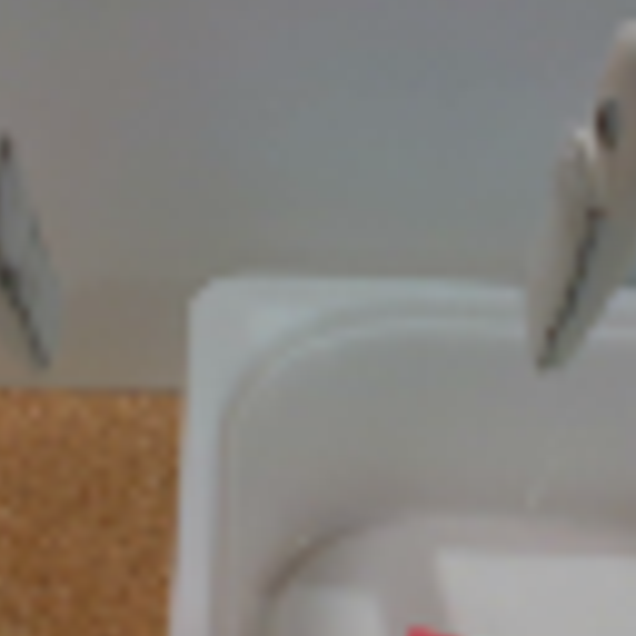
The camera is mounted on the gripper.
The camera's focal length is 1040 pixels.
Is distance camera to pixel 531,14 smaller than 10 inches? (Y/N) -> N
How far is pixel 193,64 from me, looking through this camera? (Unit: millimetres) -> That's 407 millimetres.
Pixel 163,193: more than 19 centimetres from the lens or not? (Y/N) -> Y
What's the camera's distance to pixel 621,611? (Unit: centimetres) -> Depth: 38.8 centimetres.
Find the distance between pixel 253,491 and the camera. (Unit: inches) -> About 14.2 inches.
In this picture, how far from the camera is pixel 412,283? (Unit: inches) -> Estimated at 15.2 inches.
